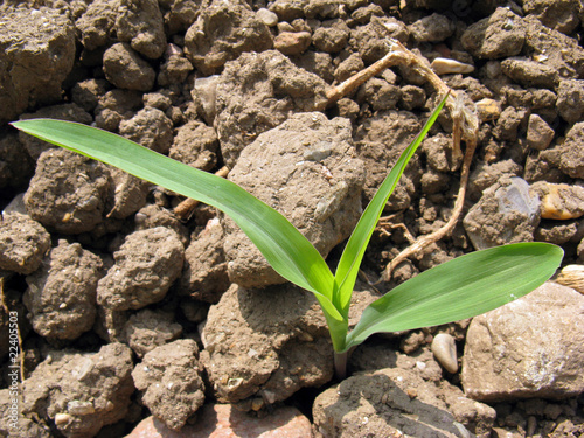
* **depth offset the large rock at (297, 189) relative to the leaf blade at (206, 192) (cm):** 2.1
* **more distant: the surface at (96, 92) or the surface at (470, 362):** surface at (96, 92)
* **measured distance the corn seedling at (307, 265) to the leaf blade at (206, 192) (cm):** 2.7
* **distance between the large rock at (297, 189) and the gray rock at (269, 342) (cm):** 3.8
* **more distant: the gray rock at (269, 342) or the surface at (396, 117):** surface at (396, 117)
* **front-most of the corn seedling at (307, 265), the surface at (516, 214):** corn seedling at (307, 265)
